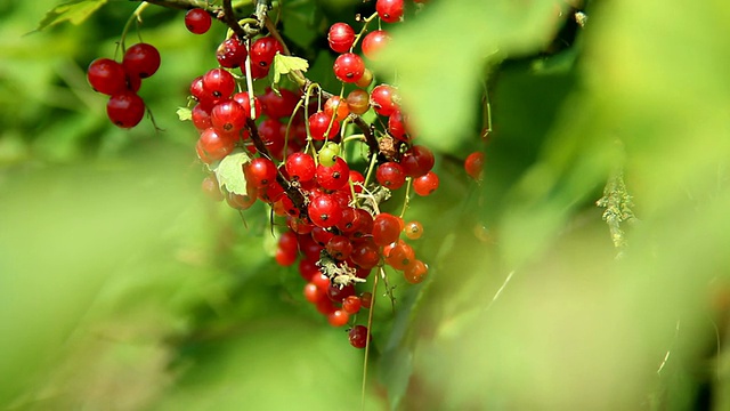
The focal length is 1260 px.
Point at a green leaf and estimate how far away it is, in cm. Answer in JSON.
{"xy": [233, 172], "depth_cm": 29.6}
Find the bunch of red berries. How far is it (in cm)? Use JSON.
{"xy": [124, 82], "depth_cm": 33.1}
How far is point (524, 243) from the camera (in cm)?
24.1
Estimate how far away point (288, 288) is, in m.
0.41
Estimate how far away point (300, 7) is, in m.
0.38
